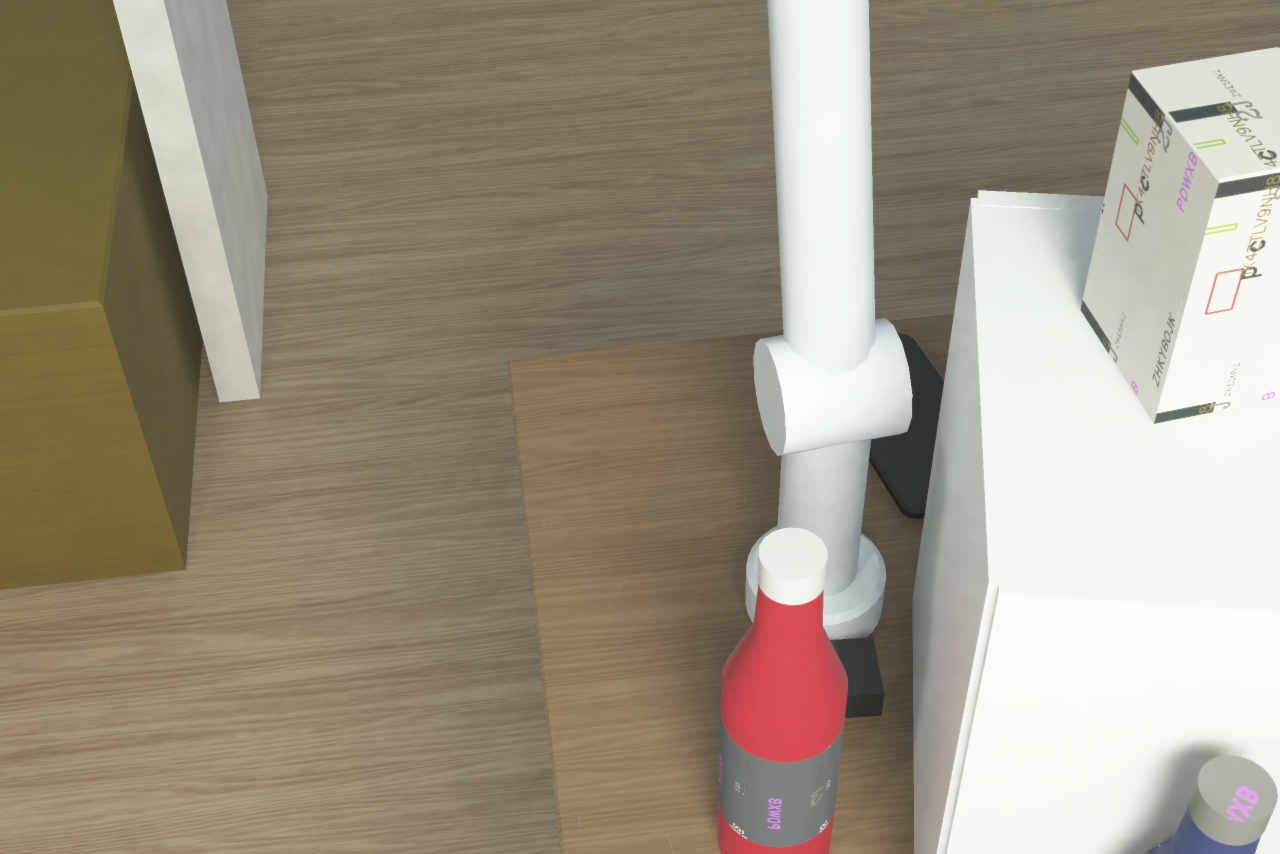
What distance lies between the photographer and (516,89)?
257.9 centimetres

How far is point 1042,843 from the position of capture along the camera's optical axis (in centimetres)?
77.3

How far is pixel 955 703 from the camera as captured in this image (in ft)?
2.476

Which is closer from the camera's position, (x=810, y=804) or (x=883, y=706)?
(x=810, y=804)

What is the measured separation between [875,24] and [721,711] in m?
2.020

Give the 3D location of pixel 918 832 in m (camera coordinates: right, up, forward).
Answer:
(0.143, -0.209, 0.899)

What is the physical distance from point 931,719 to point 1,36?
1533mm

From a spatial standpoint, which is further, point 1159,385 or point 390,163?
point 390,163

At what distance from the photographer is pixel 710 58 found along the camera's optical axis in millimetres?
2626

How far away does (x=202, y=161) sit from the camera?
6.132 ft

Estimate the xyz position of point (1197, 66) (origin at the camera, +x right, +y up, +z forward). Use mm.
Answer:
(217, 140, 678)

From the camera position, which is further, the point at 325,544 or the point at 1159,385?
the point at 325,544

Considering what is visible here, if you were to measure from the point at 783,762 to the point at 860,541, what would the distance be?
22.9cm

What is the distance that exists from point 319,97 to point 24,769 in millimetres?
1175

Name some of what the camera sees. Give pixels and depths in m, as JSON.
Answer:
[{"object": "bottle", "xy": [782, 710], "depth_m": 0.801}]

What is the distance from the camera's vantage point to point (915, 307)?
222.2 cm

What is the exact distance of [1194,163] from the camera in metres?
0.643

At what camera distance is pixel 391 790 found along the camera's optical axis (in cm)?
173.0
